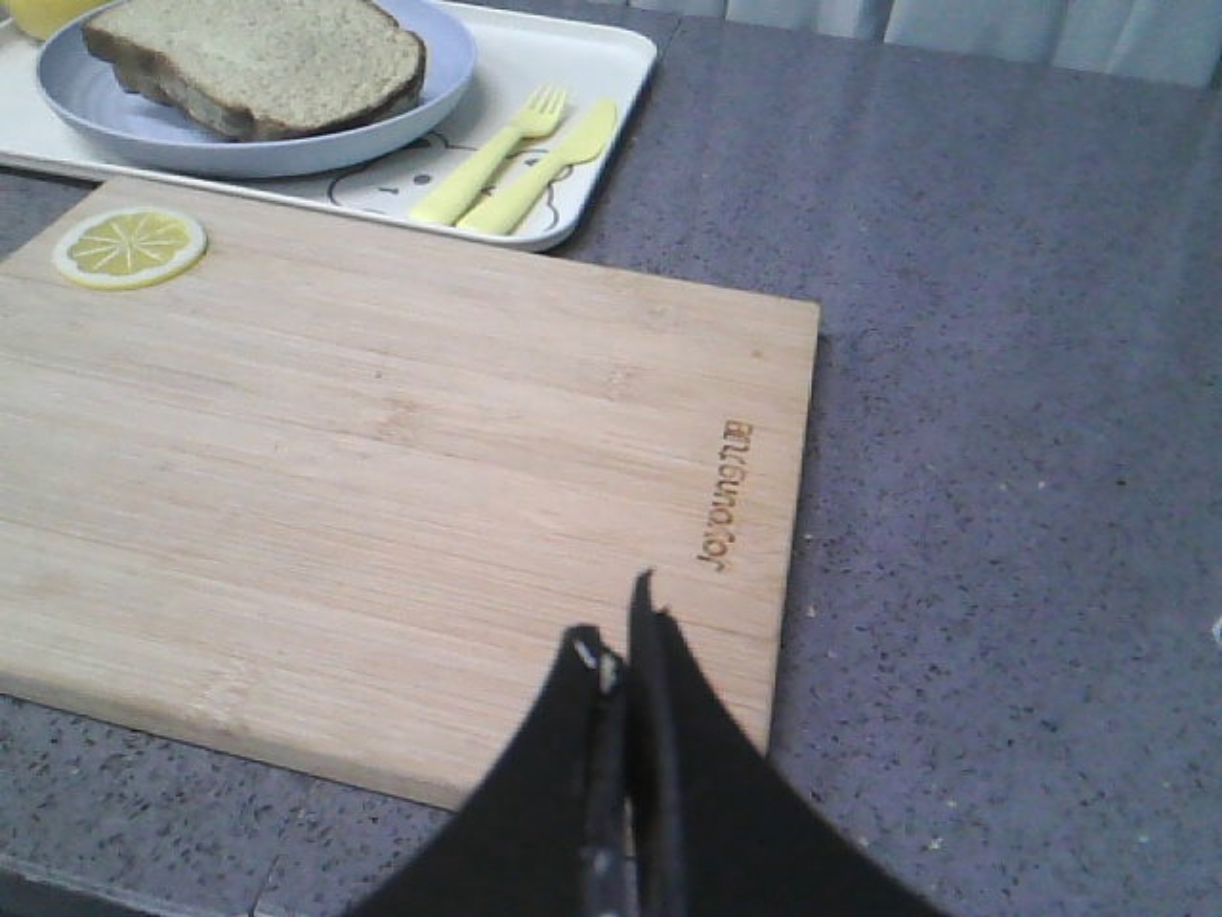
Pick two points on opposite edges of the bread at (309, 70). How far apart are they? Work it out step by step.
True size ≈ 15.4 cm
Opposite edges: (115, 70), (424, 70)
Size in the image = 424 - 115 = 309 px
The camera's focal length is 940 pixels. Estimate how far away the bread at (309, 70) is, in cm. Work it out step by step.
Distance from the camera = focal length * true size / size in the image = 940 * 15.4 / 309 = 46.8 cm
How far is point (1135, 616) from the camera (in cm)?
31.3
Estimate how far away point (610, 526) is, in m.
0.31
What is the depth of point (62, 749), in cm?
25.9
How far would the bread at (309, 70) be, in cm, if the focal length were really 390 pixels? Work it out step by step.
Distance from the camera = focal length * true size / size in the image = 390 * 15.4 / 309 = 19.4 cm
